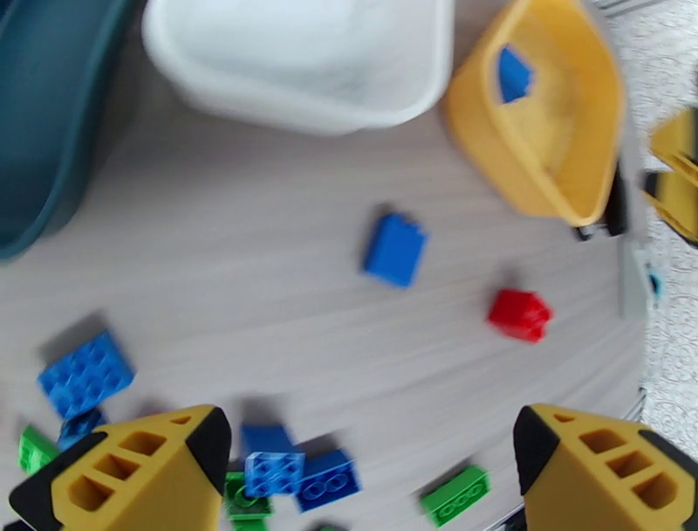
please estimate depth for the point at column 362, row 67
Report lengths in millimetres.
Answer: Looks like 228 mm.
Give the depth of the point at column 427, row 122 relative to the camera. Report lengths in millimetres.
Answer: It's roughly 259 mm from the lens.
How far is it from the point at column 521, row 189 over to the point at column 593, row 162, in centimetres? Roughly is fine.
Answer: 12 cm or so.
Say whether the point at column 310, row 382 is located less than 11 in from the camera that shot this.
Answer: Yep.
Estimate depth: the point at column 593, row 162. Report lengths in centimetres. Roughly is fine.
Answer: About 28 cm from the camera.
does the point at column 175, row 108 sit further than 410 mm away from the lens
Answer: Nope.
